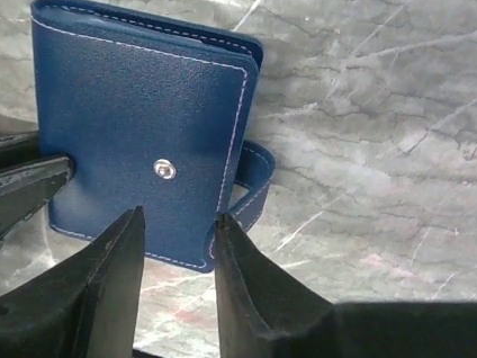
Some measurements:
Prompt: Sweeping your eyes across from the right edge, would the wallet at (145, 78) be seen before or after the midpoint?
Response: after

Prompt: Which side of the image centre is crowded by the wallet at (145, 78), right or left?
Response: left

